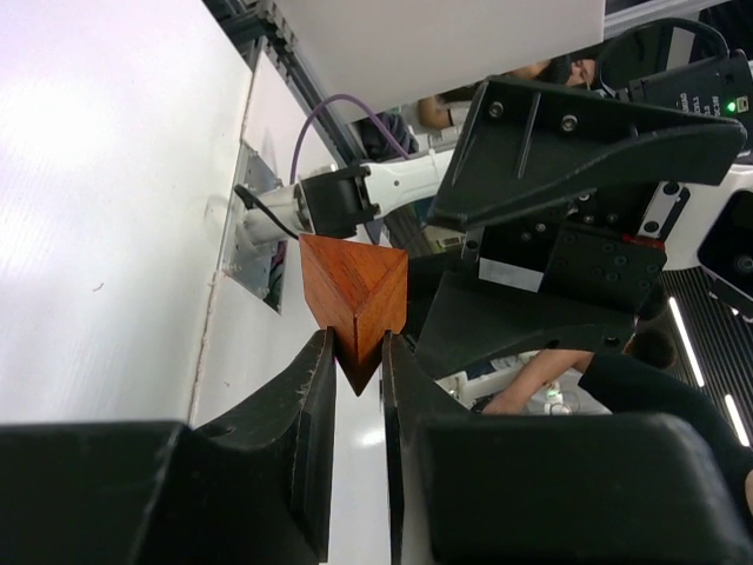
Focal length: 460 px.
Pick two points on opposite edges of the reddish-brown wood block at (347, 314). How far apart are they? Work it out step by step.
Actual span ≈ 3.1 cm
Opposite edges: (313, 314), (405, 314)
Apparent span = 405 - 313 = 92 px
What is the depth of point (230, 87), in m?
0.632
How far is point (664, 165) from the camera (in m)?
0.168
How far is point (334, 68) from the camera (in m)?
0.963
